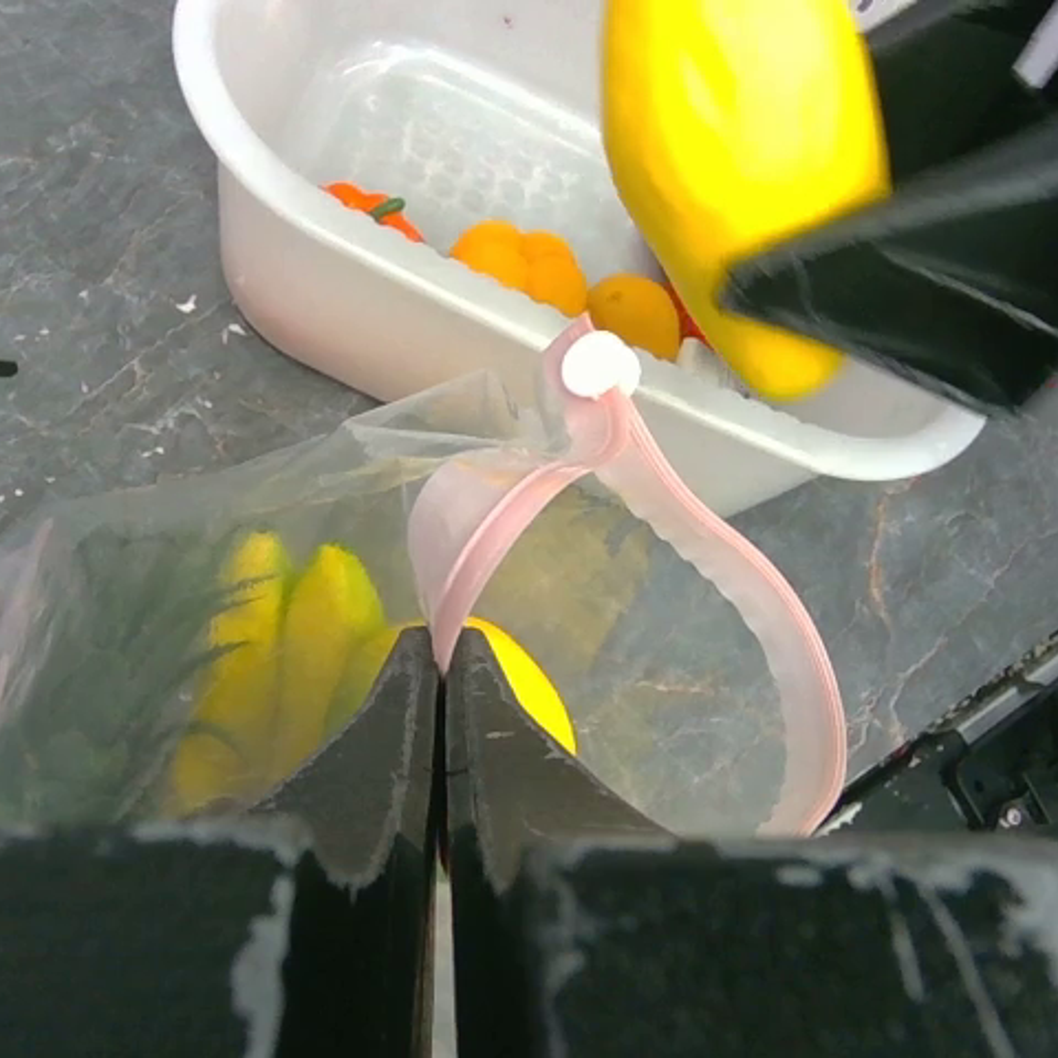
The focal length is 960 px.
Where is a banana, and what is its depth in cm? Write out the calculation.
Pixel: (741, 115)
Endpoints: (622, 200), (871, 200)
Size in the image = 871 - 622 = 249 px
Actual size ≈ 5.3 cm
Distance = focal length * actual size / size in the image = 960 * 5.3 / 249 = 20.4 cm
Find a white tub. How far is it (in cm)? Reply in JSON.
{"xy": [411, 98], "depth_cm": 52.2}
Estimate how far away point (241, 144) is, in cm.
30.9
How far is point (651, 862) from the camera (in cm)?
3.3
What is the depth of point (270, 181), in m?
0.31
